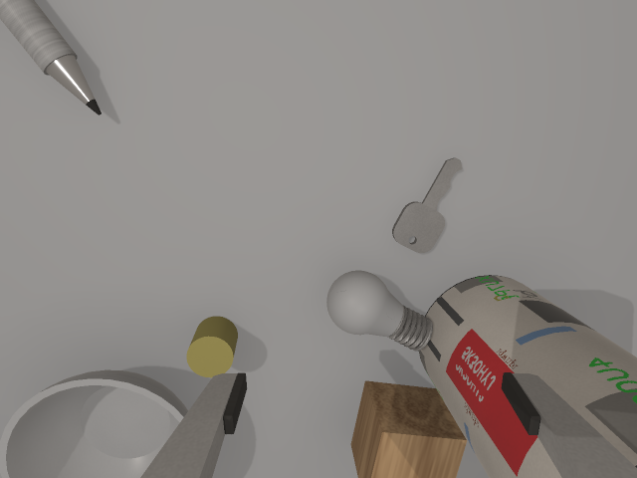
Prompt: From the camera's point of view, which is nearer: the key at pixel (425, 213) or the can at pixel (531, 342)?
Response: the can

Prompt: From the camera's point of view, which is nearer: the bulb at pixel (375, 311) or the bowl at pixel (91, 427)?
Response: the bulb

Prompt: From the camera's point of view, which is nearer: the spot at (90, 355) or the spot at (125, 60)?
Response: the spot at (125, 60)

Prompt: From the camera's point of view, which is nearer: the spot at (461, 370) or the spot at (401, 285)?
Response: the spot at (461, 370)

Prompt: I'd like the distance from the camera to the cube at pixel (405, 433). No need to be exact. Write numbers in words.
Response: nineteen centimetres

